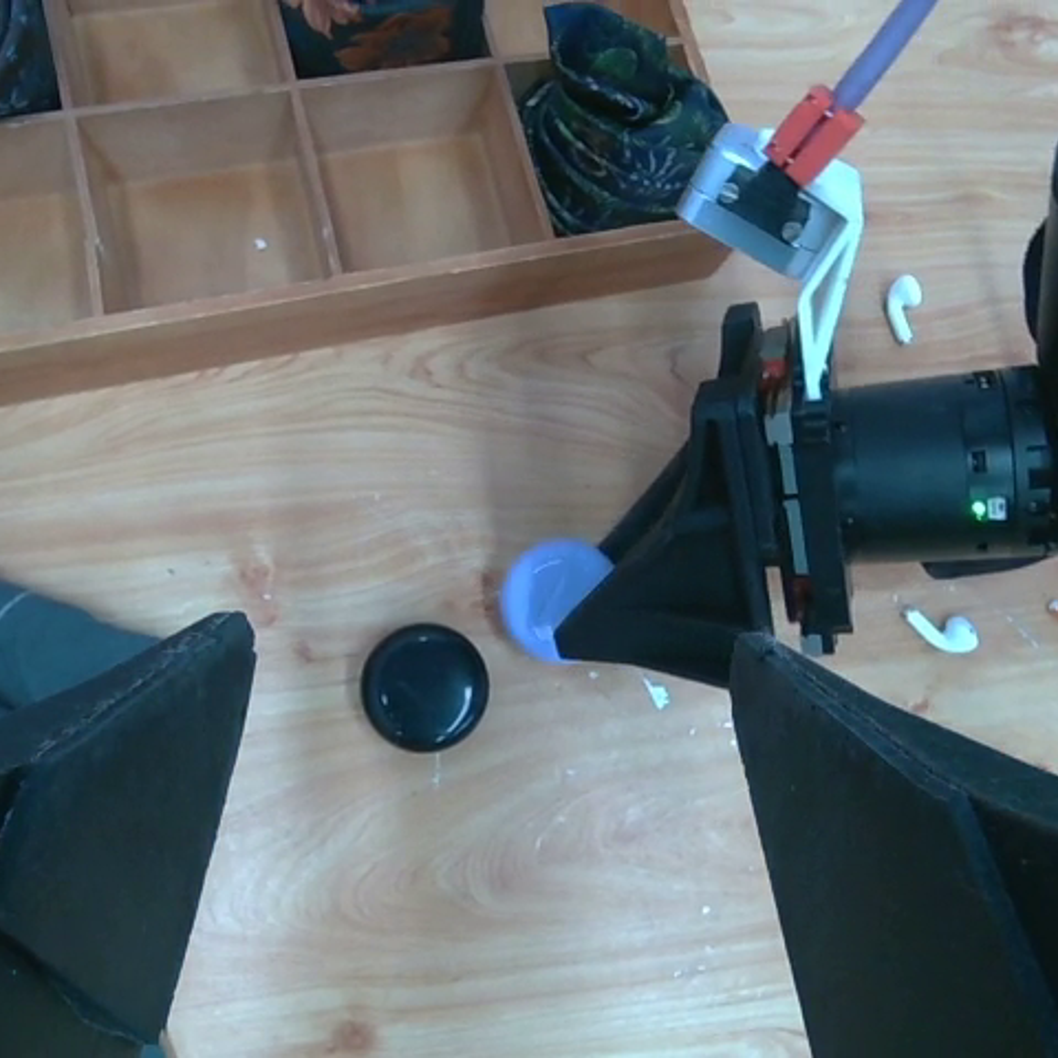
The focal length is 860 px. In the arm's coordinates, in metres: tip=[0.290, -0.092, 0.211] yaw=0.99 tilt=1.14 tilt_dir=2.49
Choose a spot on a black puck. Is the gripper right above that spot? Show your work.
Black puck: pixel (424, 688)
Going straight down, the gripper lands at: (419, 706)
Gap right in the picture ≈ 0.001 m
Gap up in the picture ≈ 0.007 m
Picture right, in the arm's axes = (cos(yaw), sin(yaw)) = (cos(0.99), sin(0.99)) = (0.549, 0.836)
Picture up, in the arm's axes = (-sin(yaw), cos(yaw)) = (-0.836, 0.549)
Move = gap right × picture right + gap up × picture up = 0.001 × (0.549, 0.836) + 0.007 × (-0.836, 0.549) = (-0.005, 0.005) m
New position = tip + move = (0.290, -0.092) + (-0.005, 0.005) = (0.285, -0.087) m
Distance to move = √((-0.005)² + 0.005²) = 0.007 m
Lined up (within 0.02 m)? 0.007 < 0.02, so yes
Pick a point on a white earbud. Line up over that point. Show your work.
White earbud: pixel (957, 638)
Going straight down, the gripper lands at: (419, 706)
Gap right in the picture ≈ 0.235 m
Gap up in the picture ≈ 0.038 m
Picture right, in the arm's axes = (cos(yaw), sin(yaw)) = (cos(0.99), sin(0.99)) = (0.549, 0.836)
Picture up, in the arm's axes = (-sin(yaw), cos(yaw)) = (-0.836, 0.549)
Move = gap right × picture right + gap up × picture up = 0.235 × (0.549, 0.836) + 0.038 × (-0.836, 0.549) = (0.097, 0.217) m
New position = tip + move = (0.290, -0.092) + (0.097, 0.217) = (0.387, 0.125) m
Distance to move = √(0.097² + 0.217²) = 0.238 m
Lined up to begin with (within 0.02 m)? 0.238 ≥ 0.02, so no
